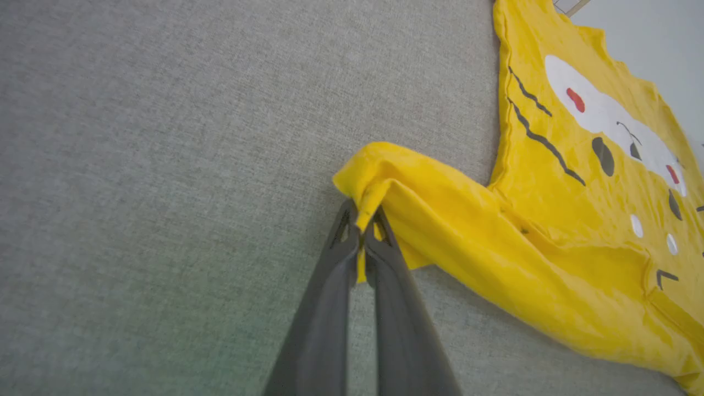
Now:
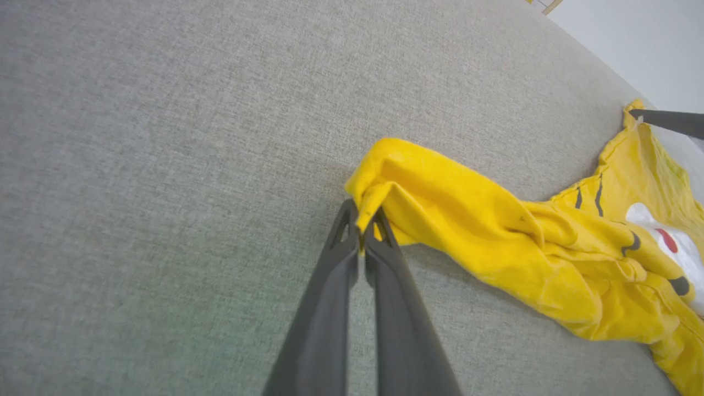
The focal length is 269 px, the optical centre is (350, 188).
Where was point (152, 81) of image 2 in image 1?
[155, 102]
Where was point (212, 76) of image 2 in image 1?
[219, 97]
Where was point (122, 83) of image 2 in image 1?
[123, 105]
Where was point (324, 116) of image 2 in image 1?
[339, 141]
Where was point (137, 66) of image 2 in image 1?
[140, 86]
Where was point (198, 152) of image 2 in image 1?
[202, 182]
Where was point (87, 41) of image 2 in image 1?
[87, 57]
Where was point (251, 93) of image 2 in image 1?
[261, 116]
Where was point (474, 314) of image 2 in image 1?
[492, 357]
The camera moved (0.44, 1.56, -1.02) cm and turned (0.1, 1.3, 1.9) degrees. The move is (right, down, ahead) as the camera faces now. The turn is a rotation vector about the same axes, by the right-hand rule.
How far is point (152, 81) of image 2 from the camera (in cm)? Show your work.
Match in image 1: (155, 102)
Lens distortion: small
Corrected for the turn = (155, 102) rotated by (-0.1, -1.3, -1.9) degrees = (143, 108)
Shift in y = 108 - 81 = 27 px
Pixels from centre = 108 - 188 = -80 px
Depth = (focal length * move down - pixels from centre * move ahead) / shift = (269 * 1.56 - (-80) * (-1.02)) / 27 = (419.64 - 81.6) / 27 = 338.04 / 27 = 12.5 cm
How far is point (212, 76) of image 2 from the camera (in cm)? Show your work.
Match in image 1: (219, 97)
Lens distortion: small
Corrected for the turn = (219, 97) rotated by (-0.1, -1.3, -1.9) degrees = (208, 101)
Shift in y = 101 - 76 = 25 px
Pixels from centre = 101 - 188 = -87 px
Depth = (focal length * move down - pixels from centre * move ahead) / shift = (269 * 1.56 - (-87) * (-1.02)) / 25 = (419.64 - 88.74) / 25 = 330.9 / 25 = 13.2 cm
